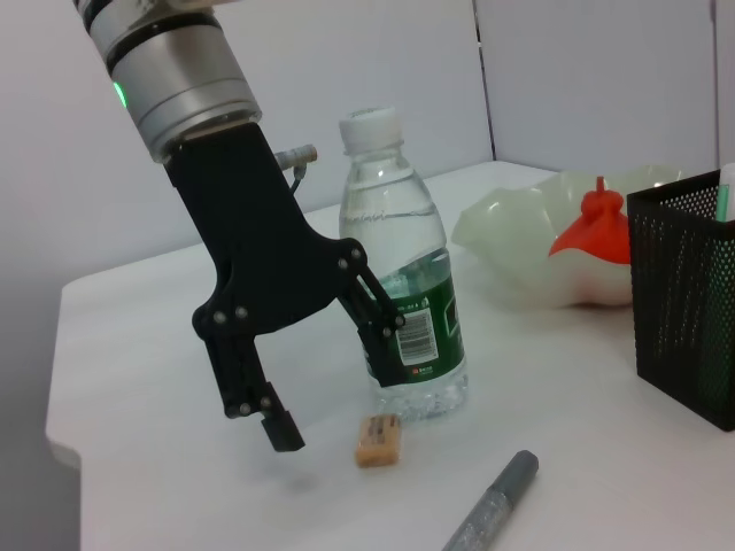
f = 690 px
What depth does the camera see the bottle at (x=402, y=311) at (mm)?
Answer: 379 mm
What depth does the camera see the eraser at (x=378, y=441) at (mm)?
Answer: 374 mm
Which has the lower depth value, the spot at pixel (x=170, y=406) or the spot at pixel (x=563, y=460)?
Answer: the spot at pixel (x=563, y=460)
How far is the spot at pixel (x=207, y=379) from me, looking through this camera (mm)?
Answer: 511 mm
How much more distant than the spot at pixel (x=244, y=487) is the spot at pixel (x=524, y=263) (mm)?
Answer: 205 mm
